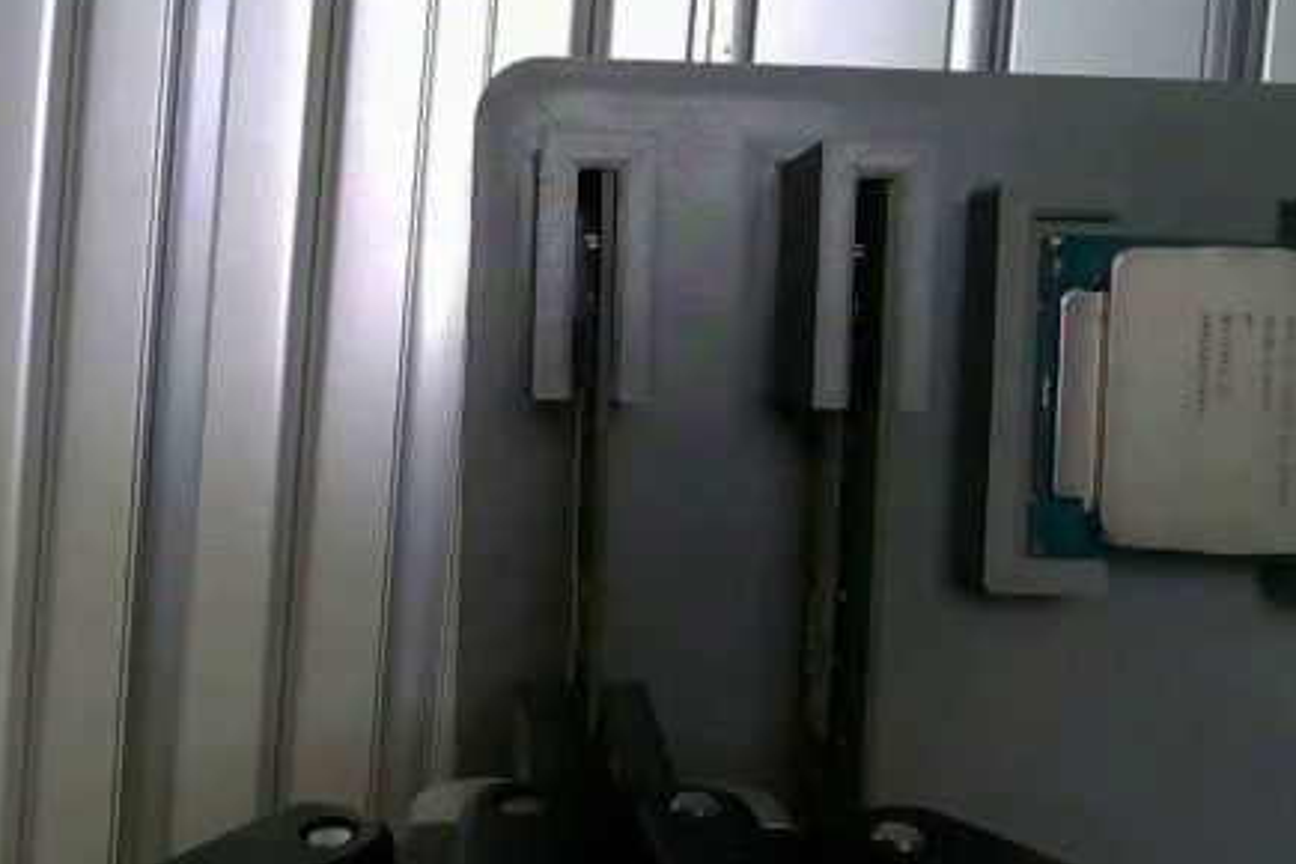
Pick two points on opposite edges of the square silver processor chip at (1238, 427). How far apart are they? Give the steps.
True size ≈ 4.2 cm
Edges: (1233, 554), (1247, 247)
Size in the image = √((1247 − 1233)² + (554 − 247)²) = 307 px
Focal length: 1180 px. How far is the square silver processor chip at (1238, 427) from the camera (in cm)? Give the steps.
Distance from the camera = focal length × true size / size in the image = 1180 × 4.2 / 307 = 16.1 cm
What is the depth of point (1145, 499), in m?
0.159
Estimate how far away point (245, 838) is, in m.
0.100
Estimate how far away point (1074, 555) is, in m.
0.163
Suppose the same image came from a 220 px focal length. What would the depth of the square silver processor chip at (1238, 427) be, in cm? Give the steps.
Distance from the camera = focal length × true size / size in the image = 220 × 4.2 / 307 = 3.0 cm
